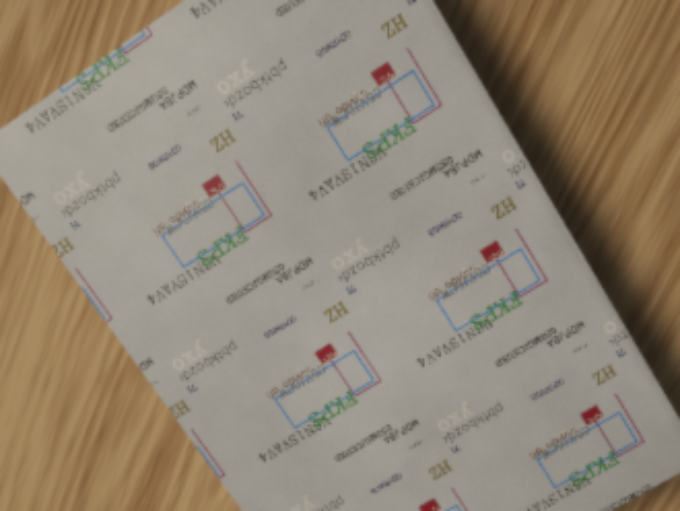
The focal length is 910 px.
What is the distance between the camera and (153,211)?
307 millimetres

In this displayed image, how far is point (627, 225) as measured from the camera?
30.9 centimetres

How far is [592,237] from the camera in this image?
31.1 cm

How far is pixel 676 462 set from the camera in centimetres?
29.0

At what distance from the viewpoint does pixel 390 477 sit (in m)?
0.306

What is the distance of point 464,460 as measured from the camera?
0.301m

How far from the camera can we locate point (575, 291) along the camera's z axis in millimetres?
288

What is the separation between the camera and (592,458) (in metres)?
0.294

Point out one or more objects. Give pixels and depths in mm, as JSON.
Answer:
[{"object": "book", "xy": [345, 277], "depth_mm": 300}]
